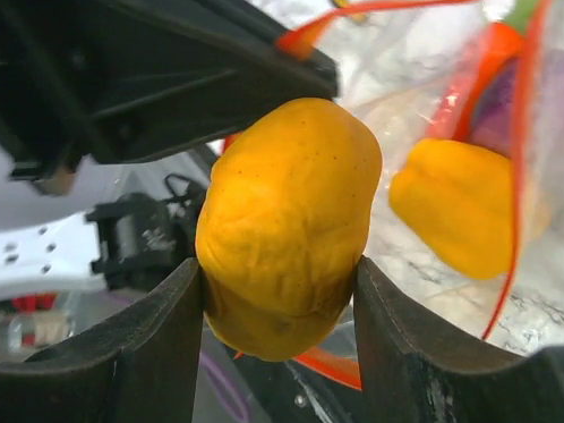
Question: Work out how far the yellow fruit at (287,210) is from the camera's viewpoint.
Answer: 4.6 inches

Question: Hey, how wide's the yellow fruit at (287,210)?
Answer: 1.9 inches

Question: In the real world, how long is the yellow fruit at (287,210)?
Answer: 3.1 inches

